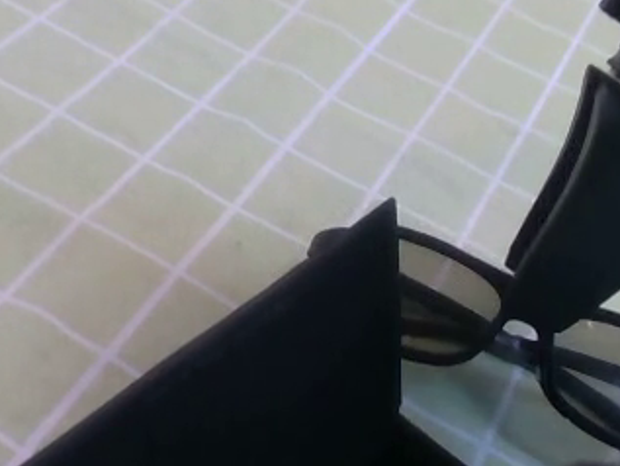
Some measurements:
I'm checking: the point at (x=266, y=190) further than 20cm from the camera? Write 1 for yes and 0 for no.
Answer:
1
How far into the scene is the point at (x=259, y=175), counting from the camera? Answer in a sentence.
Answer:
Looking through the camera, the point at (x=259, y=175) is about 44.3cm away.
Between the point at (x=145, y=77) and the point at (x=259, y=175), what's the distance? Answer in a sentence.
Answer:
The point at (x=145, y=77) and the point at (x=259, y=175) sit about 6.3cm from each other.
which of the point at (x=286, y=333) and the point at (x=145, y=77) does the camera see from farther away
Answer in a sentence.
Answer:
Checking the point at (x=286, y=333) against the point at (x=145, y=77), the farther from the camera turns out to be the point at (x=145, y=77).
Is the point at (x=120, y=128) farther from the camera than the point at (x=266, y=390), or is it the other way around? Answer in a sentence.
Answer:
Given the point at (x=120, y=128) and the point at (x=266, y=390), the farther one from the lens is the point at (x=120, y=128).
Looking at this photo, what's the depth of the point at (x=593, y=435)? Answer in a sentence.
Answer:
The distance between the lens and the point at (x=593, y=435) is 39.3cm.
